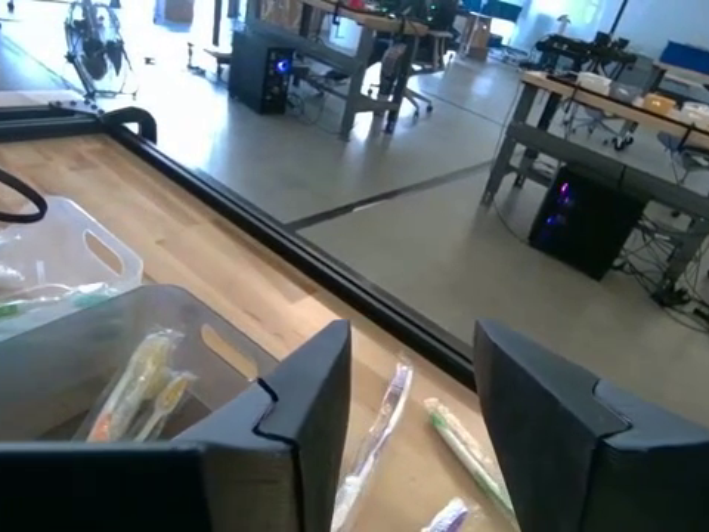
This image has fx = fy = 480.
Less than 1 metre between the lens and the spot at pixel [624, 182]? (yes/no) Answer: no
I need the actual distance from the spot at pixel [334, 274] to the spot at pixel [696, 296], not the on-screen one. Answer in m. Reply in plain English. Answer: Around 2.83 metres, point to point.
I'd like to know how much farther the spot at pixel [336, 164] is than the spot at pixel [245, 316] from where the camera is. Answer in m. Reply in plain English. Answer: It's 2.58 metres deeper.
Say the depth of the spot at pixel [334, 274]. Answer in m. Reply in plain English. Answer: About 0.52 metres.
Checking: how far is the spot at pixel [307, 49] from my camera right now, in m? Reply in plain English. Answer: It's 3.34 metres away.
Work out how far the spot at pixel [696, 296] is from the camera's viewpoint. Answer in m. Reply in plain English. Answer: The camera is 2.59 metres from the spot at pixel [696, 296].
